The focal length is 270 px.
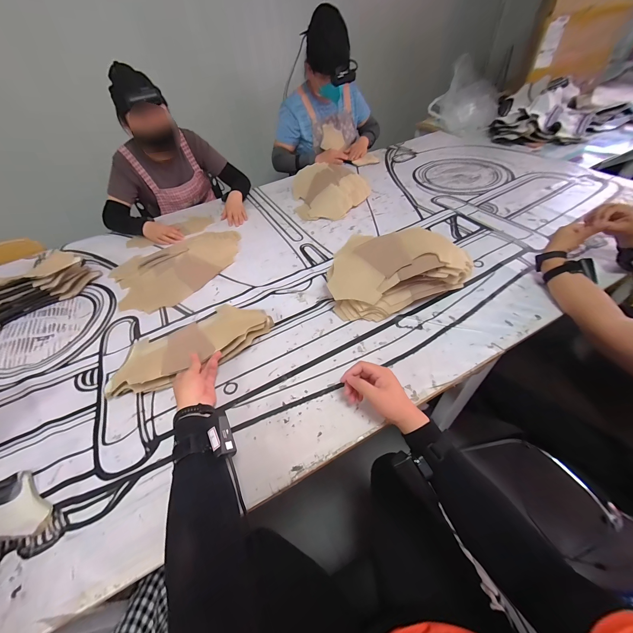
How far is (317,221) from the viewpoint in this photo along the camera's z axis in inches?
37.85

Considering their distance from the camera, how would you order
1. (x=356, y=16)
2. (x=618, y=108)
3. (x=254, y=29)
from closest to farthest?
(x=618, y=108)
(x=254, y=29)
(x=356, y=16)

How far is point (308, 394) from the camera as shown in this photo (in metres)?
0.556

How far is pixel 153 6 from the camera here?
116.2cm

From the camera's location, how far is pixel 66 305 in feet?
2.629

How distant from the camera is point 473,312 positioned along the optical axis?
63.4cm

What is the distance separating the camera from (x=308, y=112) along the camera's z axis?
1206 mm

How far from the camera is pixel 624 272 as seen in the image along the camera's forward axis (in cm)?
60.4

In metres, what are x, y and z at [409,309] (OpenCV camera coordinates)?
(0.226, -0.017, 0.660)

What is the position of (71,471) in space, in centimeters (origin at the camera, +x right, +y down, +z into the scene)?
(-44.5, 28.2, 49.3)

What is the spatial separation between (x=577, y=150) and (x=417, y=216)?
556 millimetres

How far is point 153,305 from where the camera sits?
763 millimetres

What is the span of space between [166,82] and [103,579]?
1.859m

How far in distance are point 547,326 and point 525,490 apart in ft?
1.953

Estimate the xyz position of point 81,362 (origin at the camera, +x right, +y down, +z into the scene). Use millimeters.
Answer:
(-572, 112, 660)

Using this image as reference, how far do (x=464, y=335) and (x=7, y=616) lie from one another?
0.873m

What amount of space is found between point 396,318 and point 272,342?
1.000 feet

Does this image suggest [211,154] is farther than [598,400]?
Yes

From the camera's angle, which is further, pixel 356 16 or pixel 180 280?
pixel 356 16

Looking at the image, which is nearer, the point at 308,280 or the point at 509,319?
the point at 509,319

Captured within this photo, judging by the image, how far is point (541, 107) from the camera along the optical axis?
0.966 meters

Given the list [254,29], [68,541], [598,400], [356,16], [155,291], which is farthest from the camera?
[356,16]

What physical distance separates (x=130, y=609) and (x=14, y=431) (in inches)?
17.66
